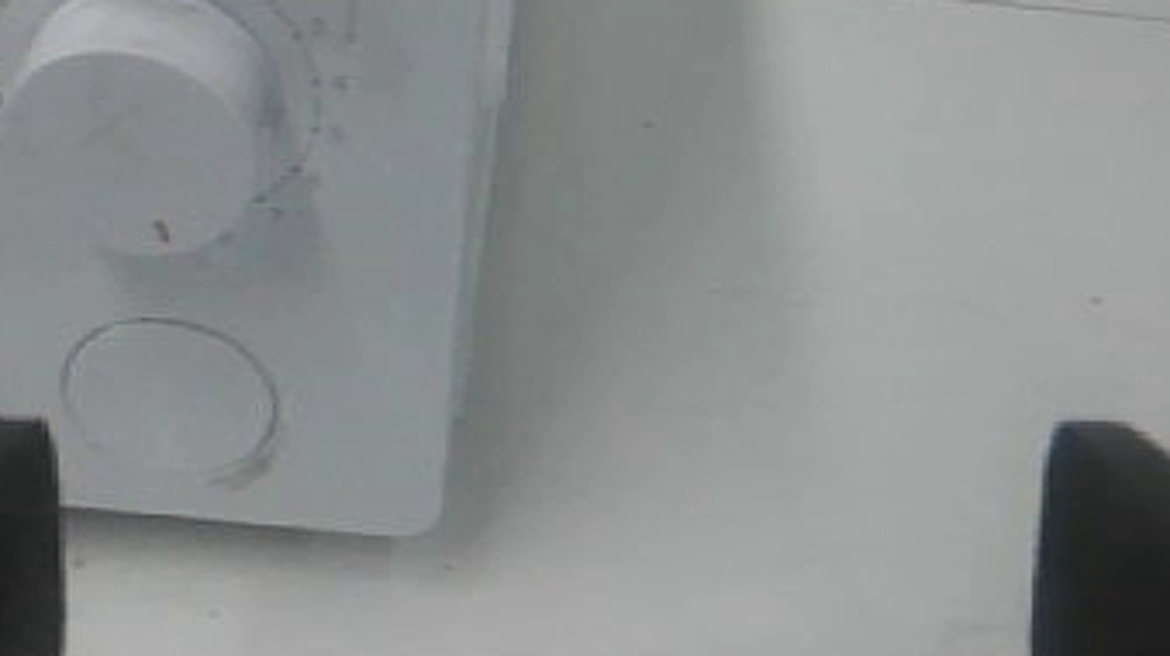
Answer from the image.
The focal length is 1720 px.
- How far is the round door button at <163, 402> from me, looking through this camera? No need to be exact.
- Roughly 29 centimetres.
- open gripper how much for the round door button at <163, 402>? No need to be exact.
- Just about 4 centimetres.
